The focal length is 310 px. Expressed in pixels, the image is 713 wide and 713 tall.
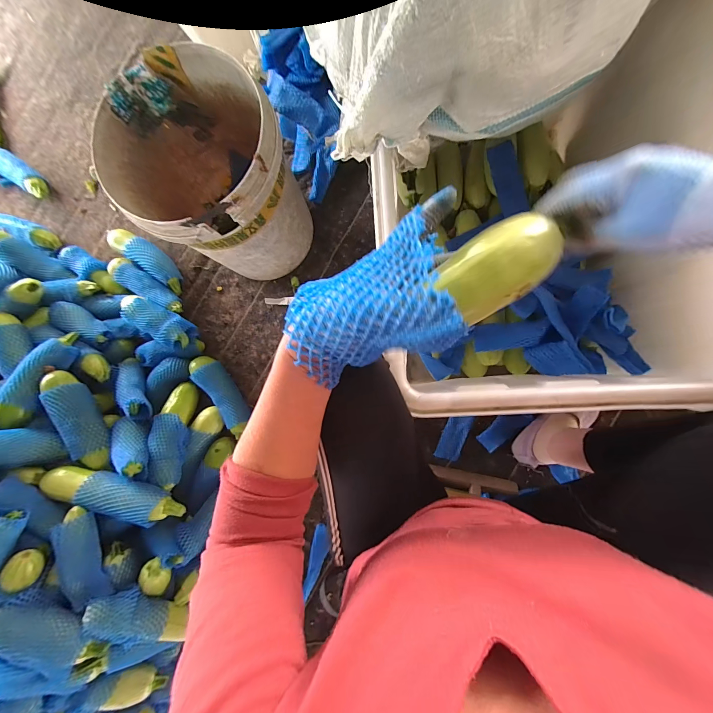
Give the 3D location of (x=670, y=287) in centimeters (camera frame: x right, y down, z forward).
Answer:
(48.9, -10.7, 47.7)

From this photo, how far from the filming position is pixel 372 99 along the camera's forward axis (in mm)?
306

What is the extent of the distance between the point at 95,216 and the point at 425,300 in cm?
113.5

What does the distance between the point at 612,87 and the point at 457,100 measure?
1.407 feet

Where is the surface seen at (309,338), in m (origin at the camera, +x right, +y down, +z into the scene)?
(-0.037, -0.014, 0.245)

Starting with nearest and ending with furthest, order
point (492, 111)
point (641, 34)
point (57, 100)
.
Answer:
point (492, 111)
point (641, 34)
point (57, 100)

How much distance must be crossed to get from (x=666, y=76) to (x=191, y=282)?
101.7 cm

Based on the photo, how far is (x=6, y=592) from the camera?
55.0cm

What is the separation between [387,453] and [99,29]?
1.494 meters

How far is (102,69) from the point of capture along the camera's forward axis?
3.028 ft

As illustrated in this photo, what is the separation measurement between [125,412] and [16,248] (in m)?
0.586

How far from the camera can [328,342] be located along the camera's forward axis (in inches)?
9.60

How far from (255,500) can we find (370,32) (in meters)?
0.478

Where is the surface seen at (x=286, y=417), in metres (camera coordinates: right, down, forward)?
(-0.061, 0.053, 0.266)

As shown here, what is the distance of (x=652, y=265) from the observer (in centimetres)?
49.2

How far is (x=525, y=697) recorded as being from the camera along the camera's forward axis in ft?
0.502

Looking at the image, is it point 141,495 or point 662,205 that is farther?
point 141,495

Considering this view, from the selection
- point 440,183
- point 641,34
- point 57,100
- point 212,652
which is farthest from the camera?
point 57,100

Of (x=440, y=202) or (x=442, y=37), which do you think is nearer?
(x=440, y=202)

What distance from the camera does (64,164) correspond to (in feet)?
3.031

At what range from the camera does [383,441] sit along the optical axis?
0.353 m

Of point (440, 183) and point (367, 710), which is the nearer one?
point (367, 710)

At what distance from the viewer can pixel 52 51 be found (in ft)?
3.180
